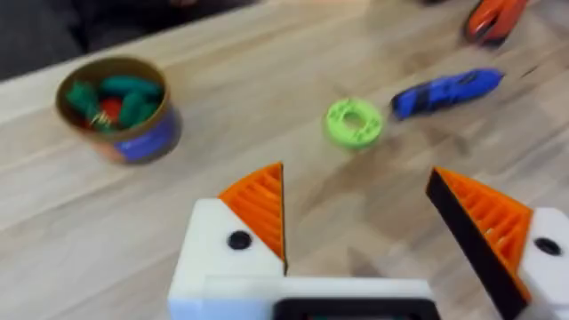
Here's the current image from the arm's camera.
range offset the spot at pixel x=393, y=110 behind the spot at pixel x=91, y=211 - 11.1 cm
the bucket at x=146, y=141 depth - 42.5 cm
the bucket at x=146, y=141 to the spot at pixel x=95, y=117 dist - 6.9 cm
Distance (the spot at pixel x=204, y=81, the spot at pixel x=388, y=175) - 34.4 cm
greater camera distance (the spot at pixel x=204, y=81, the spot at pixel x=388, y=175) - the spot at pixel x=204, y=81
